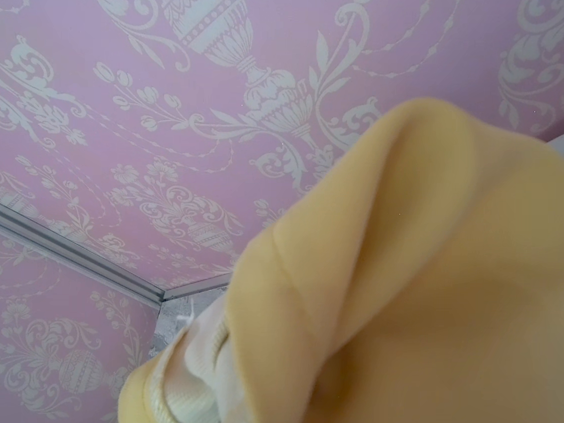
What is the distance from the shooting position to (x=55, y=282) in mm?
677

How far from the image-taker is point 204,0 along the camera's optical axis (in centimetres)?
31.0

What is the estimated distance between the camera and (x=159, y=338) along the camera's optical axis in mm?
746

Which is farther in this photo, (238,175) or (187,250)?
(187,250)

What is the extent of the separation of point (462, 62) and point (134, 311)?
81.5 cm

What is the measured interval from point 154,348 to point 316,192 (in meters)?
0.765

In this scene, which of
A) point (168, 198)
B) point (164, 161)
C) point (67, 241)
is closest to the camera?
point (164, 161)

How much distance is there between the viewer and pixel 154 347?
74.0 centimetres

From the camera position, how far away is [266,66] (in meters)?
0.358

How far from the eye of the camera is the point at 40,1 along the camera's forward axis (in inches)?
12.46

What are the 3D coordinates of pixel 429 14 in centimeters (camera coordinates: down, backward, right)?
(-16.1, -31.3, 12.6)

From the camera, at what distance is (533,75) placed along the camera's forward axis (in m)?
0.352

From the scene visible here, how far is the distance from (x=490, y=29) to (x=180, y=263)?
0.637m

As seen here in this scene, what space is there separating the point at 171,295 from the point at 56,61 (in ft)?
1.949

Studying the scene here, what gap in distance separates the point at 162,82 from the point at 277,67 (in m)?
0.134

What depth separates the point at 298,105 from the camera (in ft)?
1.290

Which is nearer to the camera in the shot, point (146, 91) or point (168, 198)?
point (146, 91)

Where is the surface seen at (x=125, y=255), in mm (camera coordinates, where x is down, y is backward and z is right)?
(94, -729, -359)

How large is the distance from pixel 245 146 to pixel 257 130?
1.31 inches

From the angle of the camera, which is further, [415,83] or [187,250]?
[187,250]

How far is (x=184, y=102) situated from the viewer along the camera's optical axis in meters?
0.399

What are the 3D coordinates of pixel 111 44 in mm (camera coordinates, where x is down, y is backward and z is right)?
(-168, -347, -185)

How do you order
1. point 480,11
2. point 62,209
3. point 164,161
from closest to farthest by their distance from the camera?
1. point 480,11
2. point 164,161
3. point 62,209
